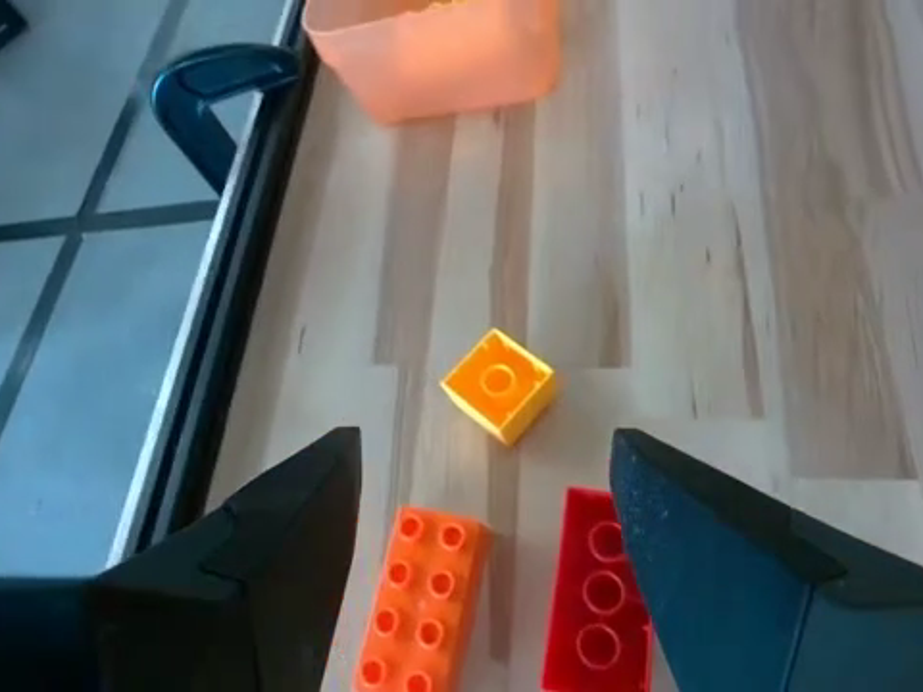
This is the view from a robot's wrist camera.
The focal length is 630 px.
Query: In Hebrew reading order, which of the red brick located at 597,600 or the orange brick located at 422,600 would be read first?
Result: the red brick
Query: If you widened the canvas to add room next to the red brick located at 597,600 on the side away from the orange brick located at 422,600, which edge would you extend, right or left?
Result: right
